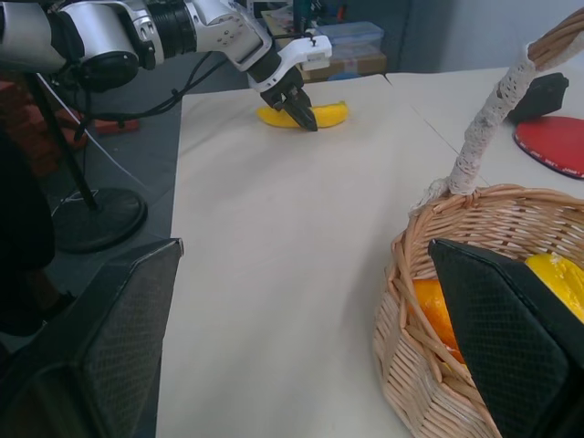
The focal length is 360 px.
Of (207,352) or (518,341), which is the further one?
(207,352)

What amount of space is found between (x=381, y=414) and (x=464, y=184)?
0.562 ft

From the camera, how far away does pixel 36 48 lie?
31.4 centimetres

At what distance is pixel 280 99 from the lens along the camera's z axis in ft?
1.600

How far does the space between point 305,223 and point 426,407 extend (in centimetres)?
22.5

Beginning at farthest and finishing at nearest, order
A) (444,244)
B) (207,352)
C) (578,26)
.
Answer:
1. (207,352)
2. (578,26)
3. (444,244)

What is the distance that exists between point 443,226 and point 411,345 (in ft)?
0.378

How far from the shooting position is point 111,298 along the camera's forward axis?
6.4 cm

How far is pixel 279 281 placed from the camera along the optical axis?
0.332 metres

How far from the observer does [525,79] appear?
202 mm

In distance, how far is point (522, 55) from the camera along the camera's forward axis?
19.9cm

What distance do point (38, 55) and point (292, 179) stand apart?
28.3 centimetres

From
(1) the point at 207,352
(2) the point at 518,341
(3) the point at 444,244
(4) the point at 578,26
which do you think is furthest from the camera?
(1) the point at 207,352

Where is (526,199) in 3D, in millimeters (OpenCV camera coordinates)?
(196, -15, 288)

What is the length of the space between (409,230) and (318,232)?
15.7 centimetres

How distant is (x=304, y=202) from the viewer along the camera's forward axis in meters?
0.418

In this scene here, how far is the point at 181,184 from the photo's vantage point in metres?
0.455

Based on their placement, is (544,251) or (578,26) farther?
(544,251)

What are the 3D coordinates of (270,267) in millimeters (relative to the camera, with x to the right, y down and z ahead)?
(-14, 48, 345)

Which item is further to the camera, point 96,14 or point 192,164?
point 192,164

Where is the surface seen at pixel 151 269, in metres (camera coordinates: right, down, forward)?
(-0.030, 0.012, 0.080)

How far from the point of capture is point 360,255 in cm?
35.2

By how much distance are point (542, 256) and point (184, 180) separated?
386 mm
